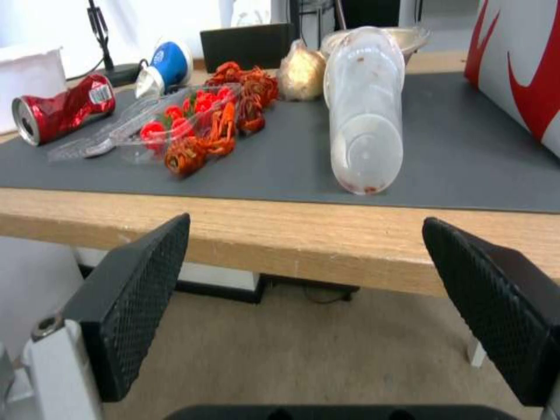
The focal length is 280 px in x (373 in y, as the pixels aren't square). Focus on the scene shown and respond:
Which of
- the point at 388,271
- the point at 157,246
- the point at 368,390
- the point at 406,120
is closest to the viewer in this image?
the point at 157,246

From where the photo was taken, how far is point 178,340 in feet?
3.708

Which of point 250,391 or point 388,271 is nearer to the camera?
point 388,271

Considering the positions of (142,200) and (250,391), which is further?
(250,391)

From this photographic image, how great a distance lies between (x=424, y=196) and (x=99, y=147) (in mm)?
371

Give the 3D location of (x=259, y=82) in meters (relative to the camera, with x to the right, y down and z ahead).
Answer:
(-0.038, -0.170, 0.505)

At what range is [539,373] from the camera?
2.78 inches

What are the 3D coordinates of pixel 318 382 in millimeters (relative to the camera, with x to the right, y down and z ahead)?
(126, 441, 961)

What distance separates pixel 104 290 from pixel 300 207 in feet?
0.582

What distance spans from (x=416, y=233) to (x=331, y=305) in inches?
40.69

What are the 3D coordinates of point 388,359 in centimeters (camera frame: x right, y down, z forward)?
(38.0, 39.8, 99.6)

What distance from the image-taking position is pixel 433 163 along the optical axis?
27.6 centimetres

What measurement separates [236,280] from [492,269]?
1196mm

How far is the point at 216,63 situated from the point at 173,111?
386 mm

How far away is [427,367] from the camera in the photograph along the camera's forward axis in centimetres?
96.1

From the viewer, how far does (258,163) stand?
0.315 m

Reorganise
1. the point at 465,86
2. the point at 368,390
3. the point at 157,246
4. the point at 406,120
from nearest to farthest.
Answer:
the point at 157,246 < the point at 406,120 < the point at 465,86 < the point at 368,390

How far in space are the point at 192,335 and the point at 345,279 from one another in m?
1.084

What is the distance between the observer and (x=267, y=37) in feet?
2.269

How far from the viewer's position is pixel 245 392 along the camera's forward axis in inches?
37.75

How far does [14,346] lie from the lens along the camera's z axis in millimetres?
1117

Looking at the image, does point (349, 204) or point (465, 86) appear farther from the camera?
point (465, 86)

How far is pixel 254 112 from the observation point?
0.406 metres
